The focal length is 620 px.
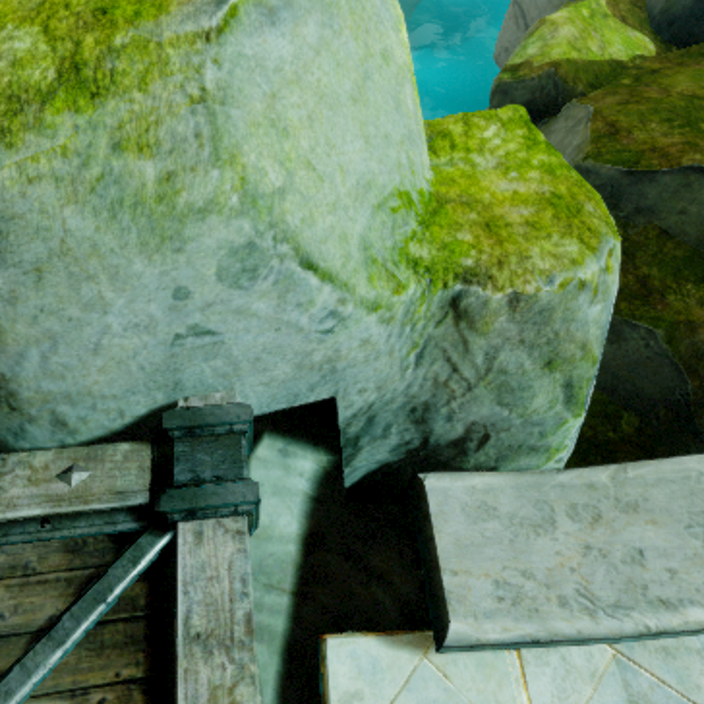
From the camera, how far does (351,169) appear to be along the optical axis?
3091mm

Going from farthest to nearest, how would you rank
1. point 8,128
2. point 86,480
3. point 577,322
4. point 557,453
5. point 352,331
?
point 557,453, point 577,322, point 352,331, point 86,480, point 8,128

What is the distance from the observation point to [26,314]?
2606mm

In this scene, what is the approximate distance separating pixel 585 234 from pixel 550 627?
2.15m

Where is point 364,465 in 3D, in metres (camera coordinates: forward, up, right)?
(4.63, -0.77, 0.08)

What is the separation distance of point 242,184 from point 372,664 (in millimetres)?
2136

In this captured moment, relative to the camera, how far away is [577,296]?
12.0 feet

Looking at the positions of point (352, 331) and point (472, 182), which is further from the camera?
point (472, 182)

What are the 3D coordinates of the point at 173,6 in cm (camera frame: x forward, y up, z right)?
(232, 141, -73)

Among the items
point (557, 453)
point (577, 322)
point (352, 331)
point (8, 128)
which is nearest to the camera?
point (8, 128)

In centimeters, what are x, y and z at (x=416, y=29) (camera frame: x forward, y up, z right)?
(3009, 1668, 332)

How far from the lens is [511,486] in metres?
3.17

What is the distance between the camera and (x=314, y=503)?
134 inches

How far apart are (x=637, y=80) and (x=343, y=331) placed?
1305 centimetres

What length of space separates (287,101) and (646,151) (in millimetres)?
10121

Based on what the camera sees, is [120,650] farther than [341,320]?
No

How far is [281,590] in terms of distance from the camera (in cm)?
314

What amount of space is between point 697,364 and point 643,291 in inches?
55.7

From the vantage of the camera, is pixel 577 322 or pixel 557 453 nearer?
pixel 577 322

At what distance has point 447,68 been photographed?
75.7 feet

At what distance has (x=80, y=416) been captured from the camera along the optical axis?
3155mm

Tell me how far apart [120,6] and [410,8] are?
37540 mm

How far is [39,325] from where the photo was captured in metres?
2.65
